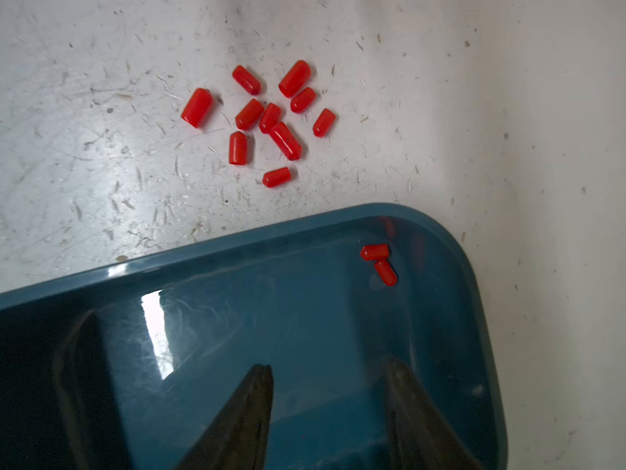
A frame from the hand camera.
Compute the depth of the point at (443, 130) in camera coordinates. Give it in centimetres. 19.2cm
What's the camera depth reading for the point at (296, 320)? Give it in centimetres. 18.0cm
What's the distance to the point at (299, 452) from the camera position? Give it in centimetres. 18.2cm
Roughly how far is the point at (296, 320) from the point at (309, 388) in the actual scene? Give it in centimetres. 4.5cm
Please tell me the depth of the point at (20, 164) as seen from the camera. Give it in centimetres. 15.7cm
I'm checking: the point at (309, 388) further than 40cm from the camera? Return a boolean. false
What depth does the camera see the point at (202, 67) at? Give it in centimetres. 16.9cm
